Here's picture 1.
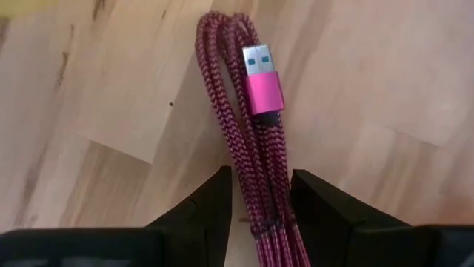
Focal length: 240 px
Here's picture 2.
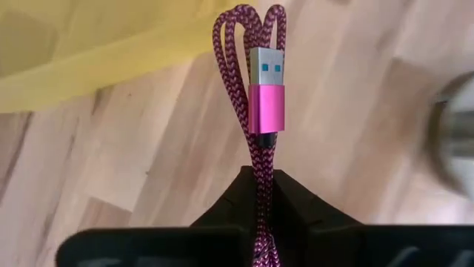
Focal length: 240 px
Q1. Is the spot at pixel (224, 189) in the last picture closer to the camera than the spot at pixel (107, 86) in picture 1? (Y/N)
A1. N.

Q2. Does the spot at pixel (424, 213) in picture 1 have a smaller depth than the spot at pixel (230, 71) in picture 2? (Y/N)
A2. N.

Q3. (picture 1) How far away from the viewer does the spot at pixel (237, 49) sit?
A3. 10.5 cm.

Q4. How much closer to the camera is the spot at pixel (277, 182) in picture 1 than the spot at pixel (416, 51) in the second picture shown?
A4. 7.5 cm.

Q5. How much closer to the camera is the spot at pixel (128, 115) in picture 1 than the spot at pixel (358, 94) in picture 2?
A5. 6.2 cm.

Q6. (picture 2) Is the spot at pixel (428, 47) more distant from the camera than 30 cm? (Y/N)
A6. N.

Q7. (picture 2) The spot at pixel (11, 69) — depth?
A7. 16.8 cm.

